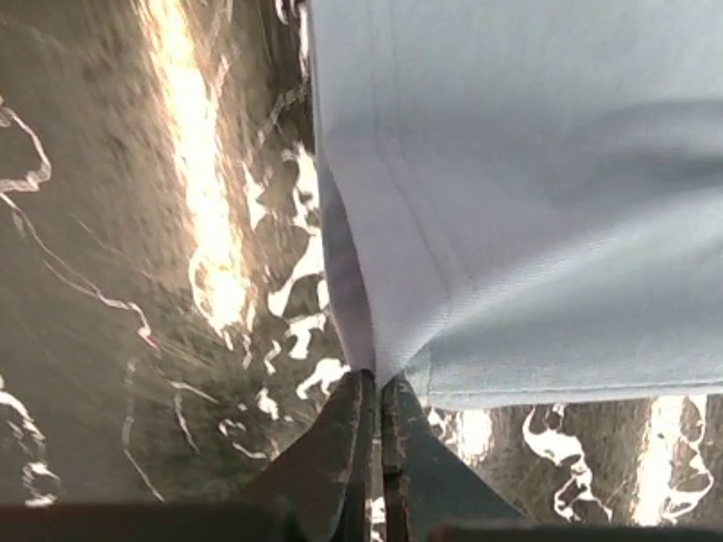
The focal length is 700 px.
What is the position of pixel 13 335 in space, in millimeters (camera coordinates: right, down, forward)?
(-114, 21, 231)

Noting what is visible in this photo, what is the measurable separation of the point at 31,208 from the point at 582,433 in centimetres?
21.9

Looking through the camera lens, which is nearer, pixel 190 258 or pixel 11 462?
pixel 190 258

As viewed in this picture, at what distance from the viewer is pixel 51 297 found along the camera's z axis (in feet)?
0.74

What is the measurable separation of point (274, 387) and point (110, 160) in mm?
97

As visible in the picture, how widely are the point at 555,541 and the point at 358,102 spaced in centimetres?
15.8

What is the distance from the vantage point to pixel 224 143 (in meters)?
0.21

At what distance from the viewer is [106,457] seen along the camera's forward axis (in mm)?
261

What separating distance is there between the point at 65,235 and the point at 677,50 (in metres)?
0.19

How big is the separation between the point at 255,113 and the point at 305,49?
2.3 centimetres

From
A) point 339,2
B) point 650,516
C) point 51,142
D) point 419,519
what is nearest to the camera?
point 419,519

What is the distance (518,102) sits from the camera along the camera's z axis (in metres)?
0.19

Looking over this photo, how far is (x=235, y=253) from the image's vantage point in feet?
0.74

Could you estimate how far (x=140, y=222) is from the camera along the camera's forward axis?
0.22m

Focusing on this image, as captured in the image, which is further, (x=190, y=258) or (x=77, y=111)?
(x=190, y=258)

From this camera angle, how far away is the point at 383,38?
183 millimetres

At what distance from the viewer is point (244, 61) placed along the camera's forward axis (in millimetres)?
197

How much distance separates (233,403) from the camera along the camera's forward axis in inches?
10.02

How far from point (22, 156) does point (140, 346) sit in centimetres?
7.1

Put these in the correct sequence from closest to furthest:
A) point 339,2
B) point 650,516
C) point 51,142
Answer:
point 339,2 < point 51,142 < point 650,516

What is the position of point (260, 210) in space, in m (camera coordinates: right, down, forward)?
(-0.031, -0.019, 0.219)

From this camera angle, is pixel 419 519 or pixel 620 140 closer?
pixel 419 519

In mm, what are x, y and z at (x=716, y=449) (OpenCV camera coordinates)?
(156, 78, 295)
